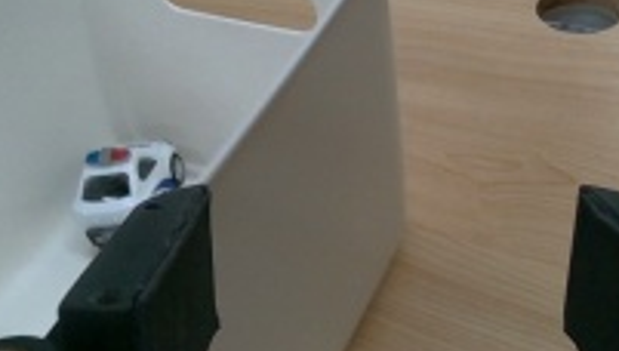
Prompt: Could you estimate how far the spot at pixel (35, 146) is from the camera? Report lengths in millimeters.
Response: 317 mm

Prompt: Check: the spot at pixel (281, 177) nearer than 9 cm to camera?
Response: nope

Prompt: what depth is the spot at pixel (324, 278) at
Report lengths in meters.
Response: 0.227 m

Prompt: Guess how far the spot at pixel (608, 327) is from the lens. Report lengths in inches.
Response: 3.5 in

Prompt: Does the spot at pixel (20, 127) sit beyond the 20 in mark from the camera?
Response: nope

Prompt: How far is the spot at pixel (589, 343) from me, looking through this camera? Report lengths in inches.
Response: 3.7 in

